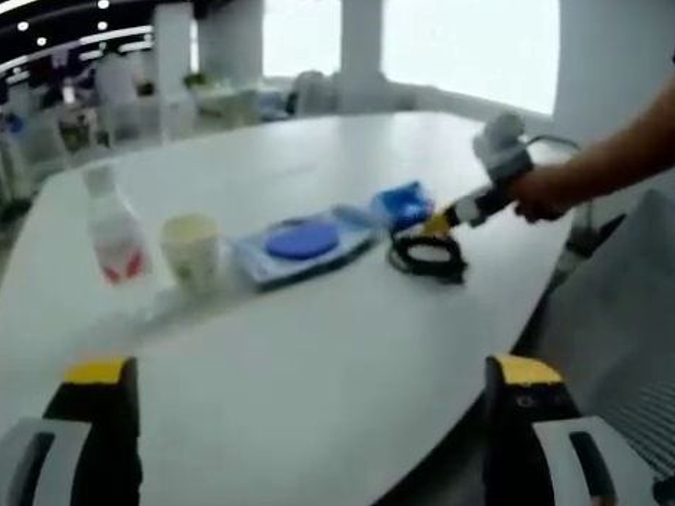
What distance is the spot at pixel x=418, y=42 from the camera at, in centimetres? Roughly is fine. From where the picture was taken, the spot at pixel x=418, y=42 is about 230 cm away.
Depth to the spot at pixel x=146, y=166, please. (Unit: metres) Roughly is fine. In camera coordinates, the spot at pixel x=146, y=166 has a depth of 0.73 m.
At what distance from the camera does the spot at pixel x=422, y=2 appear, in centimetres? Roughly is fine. The spot at pixel x=422, y=2 sits 204 cm from the camera.
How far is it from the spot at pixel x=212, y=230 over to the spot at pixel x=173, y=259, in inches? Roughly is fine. The straight-line distance between the spot at pixel x=212, y=230 and the spot at pixel x=173, y=259 is 2 in.
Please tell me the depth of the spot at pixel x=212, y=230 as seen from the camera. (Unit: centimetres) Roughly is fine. In this image, the depth of the spot at pixel x=212, y=230 is roughly 31 cm.
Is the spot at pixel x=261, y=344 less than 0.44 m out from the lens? yes
